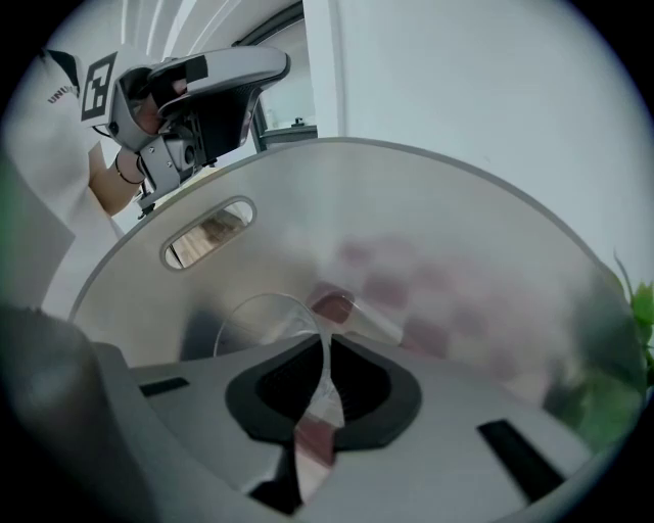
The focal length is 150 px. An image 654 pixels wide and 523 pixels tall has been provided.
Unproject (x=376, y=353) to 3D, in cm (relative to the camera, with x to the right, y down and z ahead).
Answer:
(2.7, 5.3, 7.4)

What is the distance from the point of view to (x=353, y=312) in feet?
0.831

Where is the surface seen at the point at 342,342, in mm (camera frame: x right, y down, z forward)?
(10, 55, 90)

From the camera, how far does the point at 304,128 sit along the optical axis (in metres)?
0.810

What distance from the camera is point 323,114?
1.560 ft

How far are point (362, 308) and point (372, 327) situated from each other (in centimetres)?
3.5

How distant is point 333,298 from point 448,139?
1.905ft

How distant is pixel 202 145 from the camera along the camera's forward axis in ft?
0.367

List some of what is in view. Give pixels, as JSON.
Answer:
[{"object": "cup", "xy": [269, 322]}]

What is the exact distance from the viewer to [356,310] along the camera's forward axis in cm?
25.5

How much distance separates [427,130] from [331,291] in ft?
1.874

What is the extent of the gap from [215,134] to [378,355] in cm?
23.0

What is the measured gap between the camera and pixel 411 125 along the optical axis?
37.5cm

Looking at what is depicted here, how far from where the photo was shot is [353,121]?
1.555 ft

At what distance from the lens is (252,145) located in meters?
1.150
